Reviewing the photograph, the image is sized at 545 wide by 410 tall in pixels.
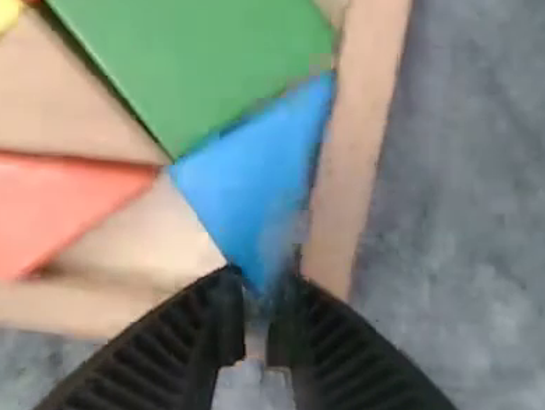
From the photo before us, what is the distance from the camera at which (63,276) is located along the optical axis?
0.478ft

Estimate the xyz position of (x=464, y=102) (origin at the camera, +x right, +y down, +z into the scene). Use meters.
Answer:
(0.038, -0.020, 0.123)

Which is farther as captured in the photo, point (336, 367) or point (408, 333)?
point (408, 333)

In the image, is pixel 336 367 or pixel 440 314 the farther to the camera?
pixel 440 314

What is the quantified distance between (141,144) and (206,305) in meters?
0.035

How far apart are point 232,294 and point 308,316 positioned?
14 millimetres

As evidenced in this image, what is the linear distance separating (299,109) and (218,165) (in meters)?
0.019

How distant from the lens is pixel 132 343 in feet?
0.338

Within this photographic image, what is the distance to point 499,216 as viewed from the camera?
0.431 ft

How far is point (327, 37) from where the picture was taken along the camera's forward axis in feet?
0.391

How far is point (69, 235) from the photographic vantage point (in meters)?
0.134

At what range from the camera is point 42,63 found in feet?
0.397

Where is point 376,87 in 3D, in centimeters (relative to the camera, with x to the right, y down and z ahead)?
(2.0, -2.3, 12.3)

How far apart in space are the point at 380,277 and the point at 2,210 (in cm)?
8.1

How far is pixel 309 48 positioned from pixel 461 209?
46 mm

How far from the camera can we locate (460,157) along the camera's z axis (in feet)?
0.419

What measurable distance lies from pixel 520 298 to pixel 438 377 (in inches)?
1.03

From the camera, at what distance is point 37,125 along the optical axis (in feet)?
0.412

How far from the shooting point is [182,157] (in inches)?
4.93

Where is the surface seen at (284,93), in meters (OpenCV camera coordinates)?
(0.002, -0.022, 0.122)
